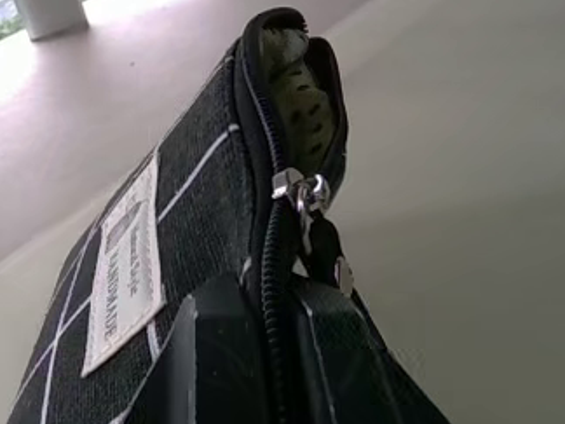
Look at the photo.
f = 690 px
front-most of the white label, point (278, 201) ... point (278, 201)
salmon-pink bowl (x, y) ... salmon-pink bowl not found
